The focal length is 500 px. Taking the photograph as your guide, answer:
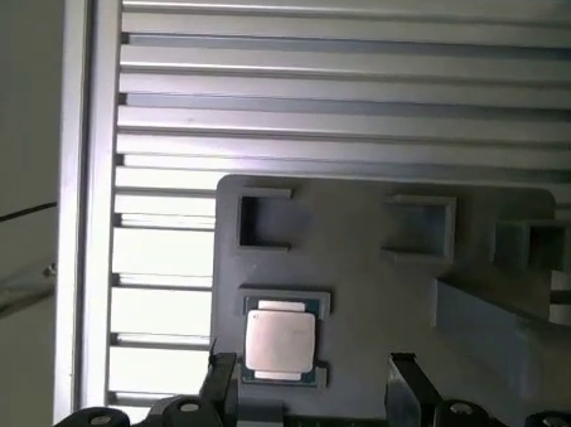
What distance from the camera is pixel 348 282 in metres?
0.319

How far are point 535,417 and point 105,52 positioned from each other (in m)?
0.314

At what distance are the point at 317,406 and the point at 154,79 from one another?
0.779 feet

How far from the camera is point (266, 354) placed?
30.5 cm

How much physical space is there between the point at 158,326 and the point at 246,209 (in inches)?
3.93

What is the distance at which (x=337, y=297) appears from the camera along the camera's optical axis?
0.320 m

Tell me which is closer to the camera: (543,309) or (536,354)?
(536,354)

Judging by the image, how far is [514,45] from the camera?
325 millimetres

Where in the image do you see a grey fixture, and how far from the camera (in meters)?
(374, 290), 0.320 meters

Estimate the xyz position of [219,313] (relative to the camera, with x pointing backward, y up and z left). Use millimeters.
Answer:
(-318, -64, 42)

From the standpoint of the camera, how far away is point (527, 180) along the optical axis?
0.326 m

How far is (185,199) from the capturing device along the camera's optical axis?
32.6 centimetres

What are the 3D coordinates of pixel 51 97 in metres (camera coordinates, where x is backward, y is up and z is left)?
(-1.157, 0.273, 0.552)

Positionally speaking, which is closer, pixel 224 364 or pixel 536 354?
pixel 224 364

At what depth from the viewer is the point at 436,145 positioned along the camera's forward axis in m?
0.326

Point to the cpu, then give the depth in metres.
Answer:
[280,340], 0.305 metres

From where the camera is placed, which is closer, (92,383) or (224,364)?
(224,364)

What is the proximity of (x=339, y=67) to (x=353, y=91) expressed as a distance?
0.059 feet

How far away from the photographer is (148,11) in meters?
0.325
